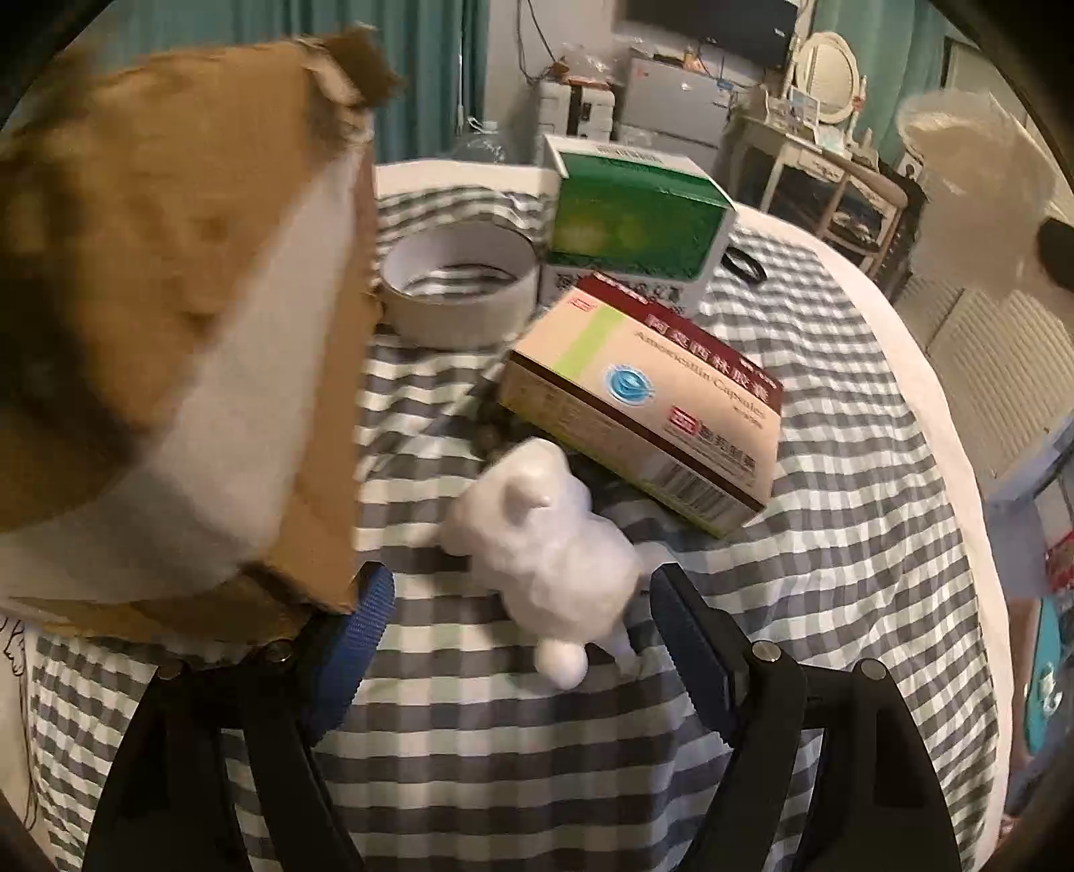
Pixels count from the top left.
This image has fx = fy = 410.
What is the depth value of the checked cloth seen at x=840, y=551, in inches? Maybe 5.5 inches.
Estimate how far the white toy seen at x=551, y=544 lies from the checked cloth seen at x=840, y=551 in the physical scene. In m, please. Just about 0.139 metres.
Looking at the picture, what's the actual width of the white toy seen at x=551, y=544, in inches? It's about 1.5 inches across.
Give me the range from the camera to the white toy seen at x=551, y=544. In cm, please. Depth: 11.0 centimetres.
